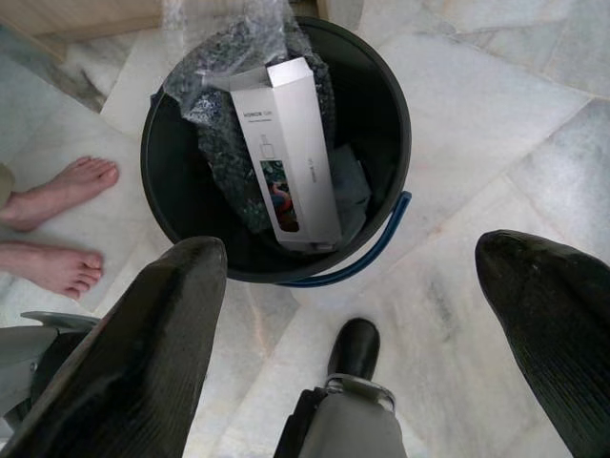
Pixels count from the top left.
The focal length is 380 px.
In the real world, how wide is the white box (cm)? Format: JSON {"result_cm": 10.0}
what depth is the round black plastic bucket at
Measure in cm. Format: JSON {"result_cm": 45.4}
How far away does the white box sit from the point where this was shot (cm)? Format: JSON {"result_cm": 45.8}
